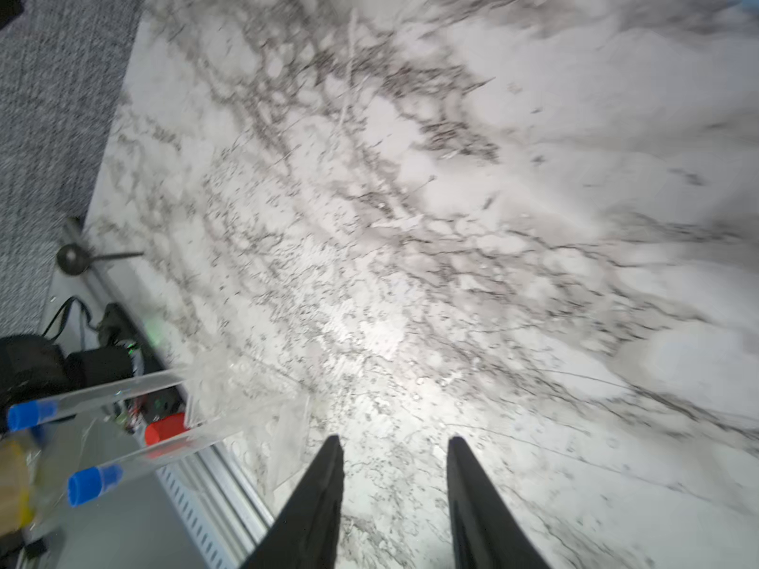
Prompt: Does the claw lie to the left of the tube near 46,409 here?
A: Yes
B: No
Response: B

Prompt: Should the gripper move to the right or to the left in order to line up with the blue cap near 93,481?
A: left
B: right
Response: A

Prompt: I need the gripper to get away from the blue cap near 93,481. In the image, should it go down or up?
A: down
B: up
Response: B

